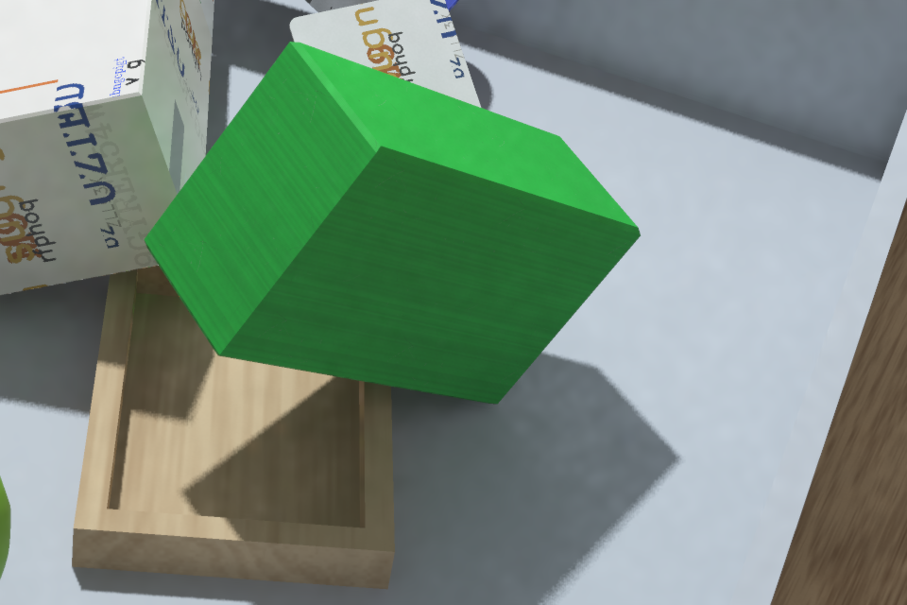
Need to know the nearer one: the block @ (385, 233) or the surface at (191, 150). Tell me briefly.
It looks like the block @ (385, 233) is nearer.
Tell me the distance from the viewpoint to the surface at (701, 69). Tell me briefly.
73.7 centimeters, roughly.
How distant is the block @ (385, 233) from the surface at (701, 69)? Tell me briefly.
Somewhere around 25.9 centimeters.
